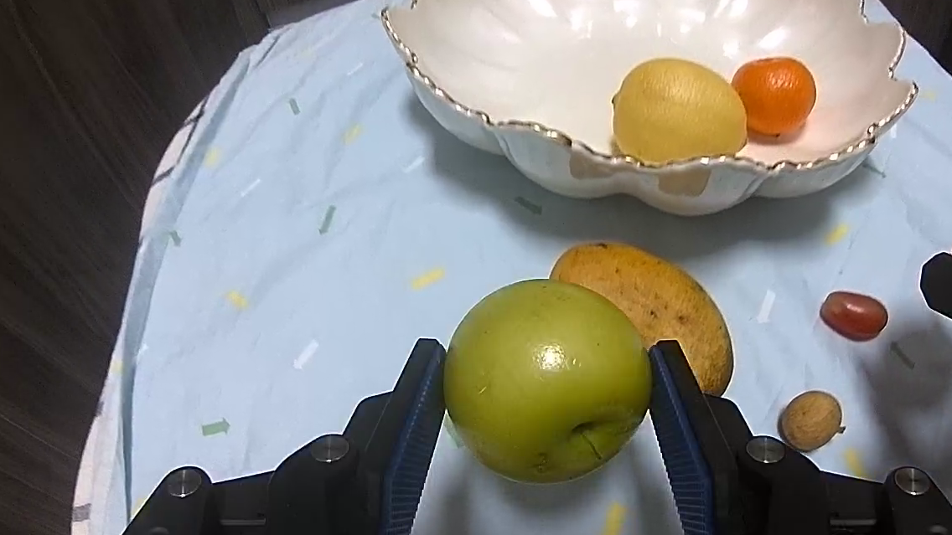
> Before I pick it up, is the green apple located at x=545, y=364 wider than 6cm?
no
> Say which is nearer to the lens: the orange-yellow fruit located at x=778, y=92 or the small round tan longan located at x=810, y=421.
the small round tan longan
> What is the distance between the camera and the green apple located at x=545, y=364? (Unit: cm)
approx. 10cm
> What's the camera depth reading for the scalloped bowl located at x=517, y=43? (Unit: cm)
approx. 31cm
